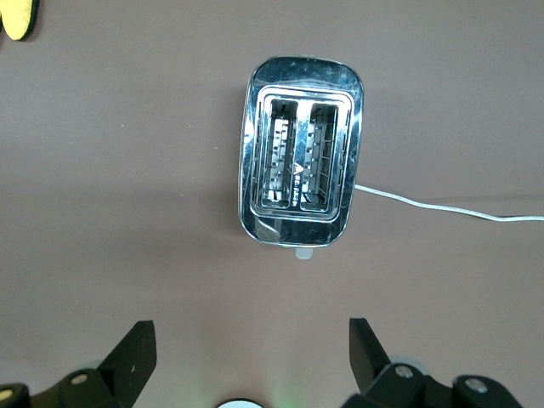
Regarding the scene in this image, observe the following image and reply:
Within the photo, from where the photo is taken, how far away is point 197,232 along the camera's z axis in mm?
631

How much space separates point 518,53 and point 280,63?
0.469 meters

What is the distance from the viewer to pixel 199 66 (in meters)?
0.578

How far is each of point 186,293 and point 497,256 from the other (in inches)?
24.47

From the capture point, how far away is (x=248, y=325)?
668 millimetres

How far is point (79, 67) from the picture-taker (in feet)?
1.886

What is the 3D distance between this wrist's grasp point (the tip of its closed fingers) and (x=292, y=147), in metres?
0.319

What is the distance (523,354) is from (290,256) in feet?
1.759

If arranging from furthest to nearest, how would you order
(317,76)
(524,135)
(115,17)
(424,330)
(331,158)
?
1. (424,330)
2. (524,135)
3. (115,17)
4. (331,158)
5. (317,76)

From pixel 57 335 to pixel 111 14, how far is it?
62.7cm

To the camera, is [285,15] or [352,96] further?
[285,15]

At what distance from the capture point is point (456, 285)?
655 mm

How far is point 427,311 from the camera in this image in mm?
665

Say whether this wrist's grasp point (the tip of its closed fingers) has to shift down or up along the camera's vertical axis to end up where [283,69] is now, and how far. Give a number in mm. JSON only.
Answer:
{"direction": "up", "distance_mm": 229}

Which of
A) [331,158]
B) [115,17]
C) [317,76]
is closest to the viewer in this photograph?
[317,76]

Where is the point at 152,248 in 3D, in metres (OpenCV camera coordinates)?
(-0.235, 0.084, 0.636)

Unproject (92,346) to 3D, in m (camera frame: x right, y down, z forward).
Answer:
(-0.374, 0.290, 0.671)

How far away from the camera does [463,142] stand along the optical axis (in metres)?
0.606

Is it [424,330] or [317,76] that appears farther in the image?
[424,330]

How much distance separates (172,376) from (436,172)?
67.0 cm

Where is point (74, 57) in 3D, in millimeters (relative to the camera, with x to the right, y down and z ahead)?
(-351, -260, 572)

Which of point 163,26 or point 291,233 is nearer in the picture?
point 291,233

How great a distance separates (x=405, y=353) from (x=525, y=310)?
25.9cm

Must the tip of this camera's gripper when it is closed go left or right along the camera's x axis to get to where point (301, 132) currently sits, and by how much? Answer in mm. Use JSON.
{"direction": "right", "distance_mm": 46}

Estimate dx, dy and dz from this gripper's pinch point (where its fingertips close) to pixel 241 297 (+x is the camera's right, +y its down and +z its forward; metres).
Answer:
(-0.053, 0.125, 0.493)

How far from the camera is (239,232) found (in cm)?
63.2

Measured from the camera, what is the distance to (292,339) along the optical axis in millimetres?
674
